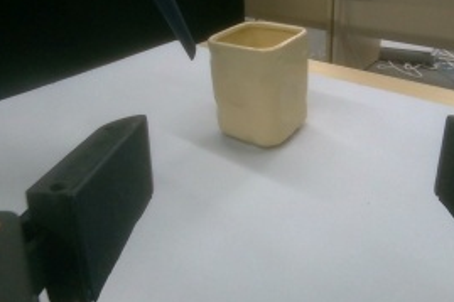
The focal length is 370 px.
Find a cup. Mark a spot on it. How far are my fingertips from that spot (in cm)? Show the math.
Where the fingertips would meet: pixel (288, 138), depth ≈ 11.2 cm
Cup: pixel (274, 80), depth ≈ 33.6 cm
Forward = object depth - fingertip depth = 33.6 - 11.2 = 22.4 cm
Right of the fingertips ≈ 0.5 cm
Down from the fingertips ≈ -3.7 cm
Straight-line distance = sqrt(forward^2 + right^2 + down^2) = sqrt(22.4^2 + 0.5^2 + (-3.7)^2) = 22.7 cm
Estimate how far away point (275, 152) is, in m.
0.370
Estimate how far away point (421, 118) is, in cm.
41.6
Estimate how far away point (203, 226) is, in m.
0.287
